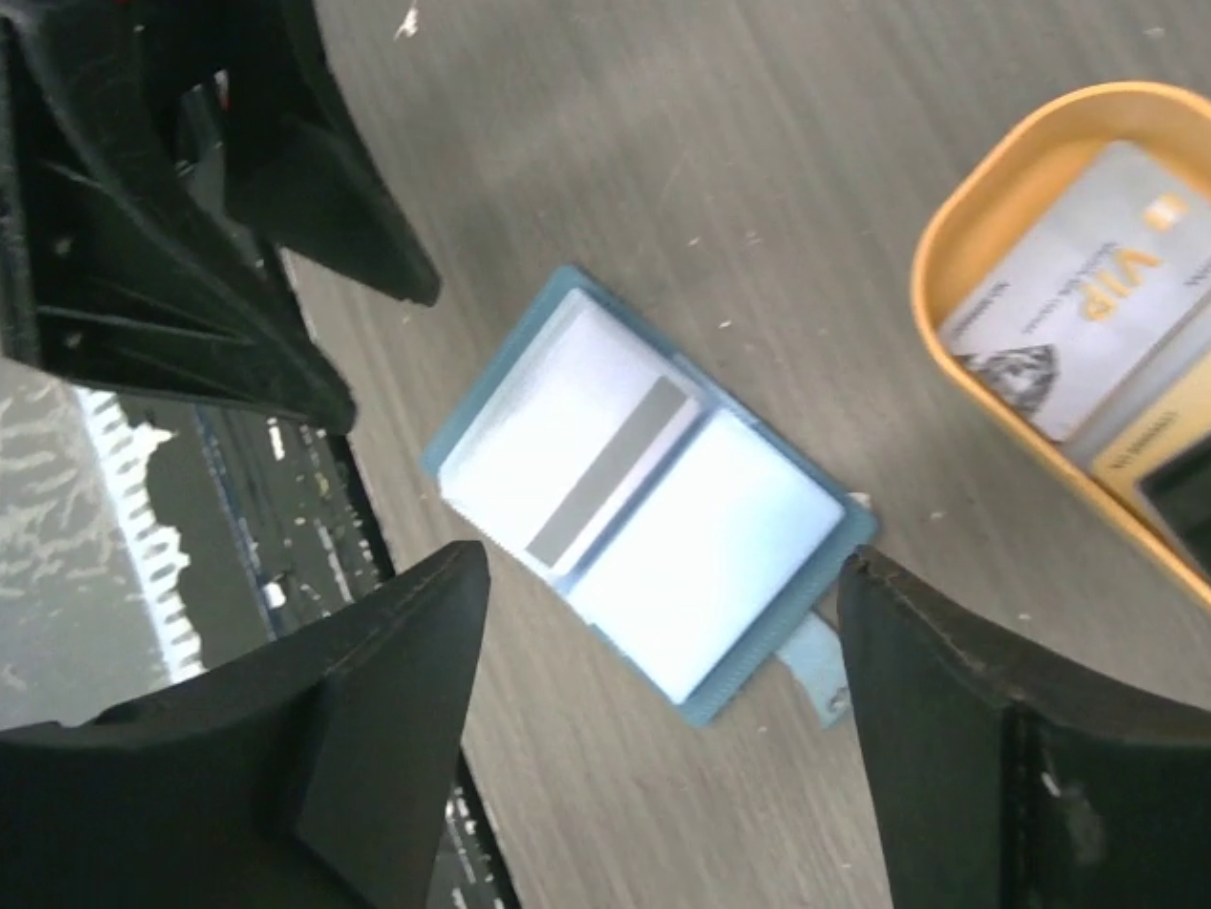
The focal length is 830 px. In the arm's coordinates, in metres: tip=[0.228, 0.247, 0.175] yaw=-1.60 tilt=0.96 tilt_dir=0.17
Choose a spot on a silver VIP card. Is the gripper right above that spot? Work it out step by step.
Silver VIP card: at (1131, 249)
Going straight down, the gripper lands at: (779, 534)
Gap right in the image ≈ 0.114 m
Gap up in the image ≈ 0.090 m
Image right, in the arm's axes = (cos(yaw), sin(yaw)) = (cos(-1.60), sin(-1.60)) = (-0.029, -1.000)
Image up, in the arm's axes = (-sin(yaw), cos(yaw)) = (1.000, -0.029)
Move = gap right · image right + gap up · image up = 0.114 · (-0.029, -1.000) + 0.090 · (1.000, -0.029) = (0.087, -0.117) m
Goal = tip + move = (0.228, 0.247) + (0.087, -0.117) = (0.315, 0.130) m
Distance to move = √(0.087² + (-0.117)²) = 0.146 m
Lined up (within 0.02 m)? 0.146 ≥ 0.02, so no
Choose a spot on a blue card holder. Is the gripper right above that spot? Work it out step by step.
Blue card holder: at (787, 633)
Going straight down, the gripper lands at: (779, 534)
Gap right in the image ≈ 0.001 m
Gap up in the image ≈ -0.036 m
Image right, in the arm's axes = (cos(yaw), sin(yaw)) = (cos(-1.60), sin(-1.60)) = (-0.029, -1.000)
Image up, in the arm's axes = (-sin(yaw), cos(yaw)) = (1.000, -0.029)
Move = gap right · image right + gap up · image up = 0.001 · (-0.029, -1.000) + (-0.036) · (1.000, -0.029) = (-0.036, 0.000) m
Goal = tip + move = (0.228, 0.247) + (-0.036, 0.000) = (0.192, 0.247) m
Distance to move = √((-0.036)² + 0.000²) = 0.036 m
Lined up (within 0.02 m)? 0.036 ≥ 0.02, so no
